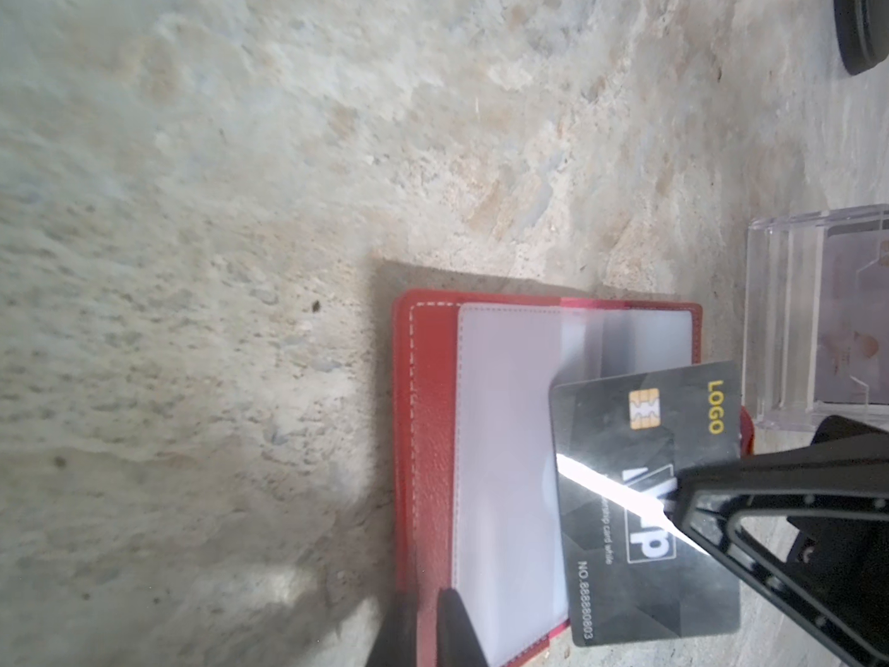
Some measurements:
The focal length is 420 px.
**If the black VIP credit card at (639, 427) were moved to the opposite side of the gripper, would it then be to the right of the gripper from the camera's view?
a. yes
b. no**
b

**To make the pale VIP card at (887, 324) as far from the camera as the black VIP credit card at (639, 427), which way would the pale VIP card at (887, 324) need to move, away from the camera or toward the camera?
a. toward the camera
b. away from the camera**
a

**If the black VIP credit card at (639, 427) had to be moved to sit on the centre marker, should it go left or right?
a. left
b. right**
a

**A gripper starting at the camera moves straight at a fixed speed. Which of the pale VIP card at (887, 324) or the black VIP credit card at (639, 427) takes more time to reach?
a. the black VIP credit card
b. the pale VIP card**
b

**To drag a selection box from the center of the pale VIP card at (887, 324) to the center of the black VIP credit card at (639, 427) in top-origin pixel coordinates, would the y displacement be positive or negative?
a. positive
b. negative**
a

